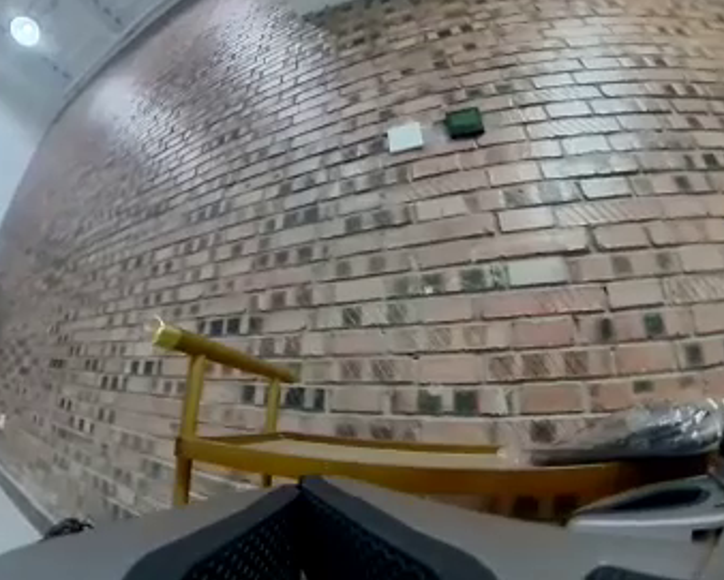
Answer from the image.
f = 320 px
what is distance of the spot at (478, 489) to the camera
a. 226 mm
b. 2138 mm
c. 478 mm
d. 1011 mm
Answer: a
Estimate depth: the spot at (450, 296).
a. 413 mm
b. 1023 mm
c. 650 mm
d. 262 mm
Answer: c
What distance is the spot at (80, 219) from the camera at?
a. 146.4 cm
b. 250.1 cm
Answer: a
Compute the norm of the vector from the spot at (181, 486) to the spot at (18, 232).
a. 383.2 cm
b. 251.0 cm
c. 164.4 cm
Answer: a
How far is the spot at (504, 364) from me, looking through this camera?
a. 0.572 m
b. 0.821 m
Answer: a
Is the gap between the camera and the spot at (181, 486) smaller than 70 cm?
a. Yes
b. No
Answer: a
